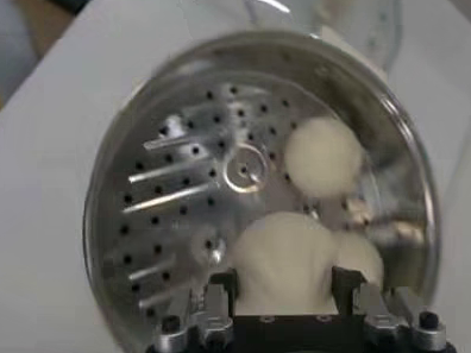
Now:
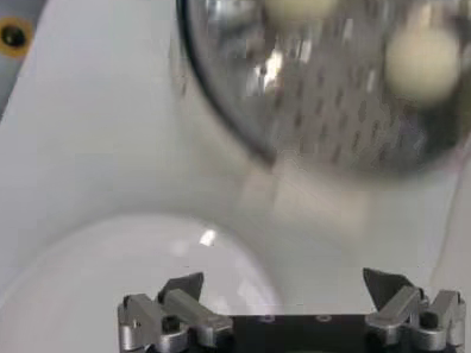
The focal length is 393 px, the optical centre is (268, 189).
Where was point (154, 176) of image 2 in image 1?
[49, 325]
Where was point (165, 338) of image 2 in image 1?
on the gripper
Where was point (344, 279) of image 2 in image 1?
out of view
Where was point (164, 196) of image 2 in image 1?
[55, 349]
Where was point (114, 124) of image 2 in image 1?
[20, 264]
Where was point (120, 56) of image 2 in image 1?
[47, 194]
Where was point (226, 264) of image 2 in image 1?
out of view
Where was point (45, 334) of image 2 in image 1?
out of view
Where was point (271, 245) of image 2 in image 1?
out of view
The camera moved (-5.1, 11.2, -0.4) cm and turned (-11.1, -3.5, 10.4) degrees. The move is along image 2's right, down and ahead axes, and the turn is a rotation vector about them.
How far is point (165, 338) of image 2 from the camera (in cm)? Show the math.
Same point in image 1: it moves with the camera, so can't triangulate
Depth ≈ 14.2 cm
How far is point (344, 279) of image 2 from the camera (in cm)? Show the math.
Same point in image 1: out of view, so can't triangulate
Depth ≈ 52.5 cm
